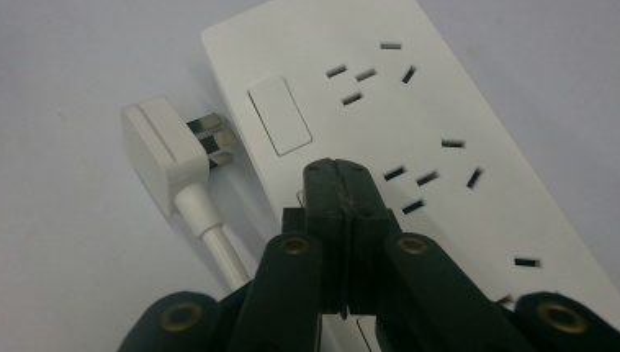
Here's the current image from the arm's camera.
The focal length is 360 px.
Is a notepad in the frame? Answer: no
